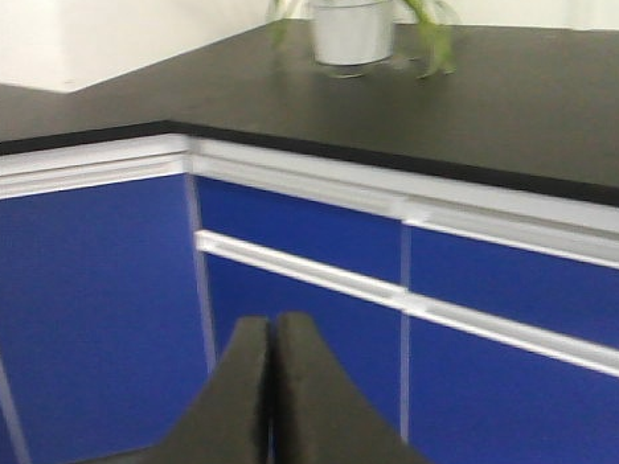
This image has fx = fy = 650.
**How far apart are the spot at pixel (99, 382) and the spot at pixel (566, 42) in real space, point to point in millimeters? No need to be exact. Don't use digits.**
One thousand sixty-five millimetres

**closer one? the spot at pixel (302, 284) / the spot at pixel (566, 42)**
The spot at pixel (302, 284)

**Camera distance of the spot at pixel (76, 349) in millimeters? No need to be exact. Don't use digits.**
One thousand one hundred seventy-eight millimetres

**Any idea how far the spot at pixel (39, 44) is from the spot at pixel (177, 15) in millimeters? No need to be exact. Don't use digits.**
Three hundred twenty-five millimetres

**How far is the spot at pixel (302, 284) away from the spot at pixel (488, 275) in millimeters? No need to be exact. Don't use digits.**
Two hundred eighty-five millimetres

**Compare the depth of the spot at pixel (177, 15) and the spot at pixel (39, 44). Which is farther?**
The spot at pixel (177, 15)

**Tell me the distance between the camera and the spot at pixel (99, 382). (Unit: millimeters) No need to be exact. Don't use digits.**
One thousand two hundred twenty-two millimetres

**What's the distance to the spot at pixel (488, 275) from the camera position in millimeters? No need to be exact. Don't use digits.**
Eight hundred seventeen millimetres

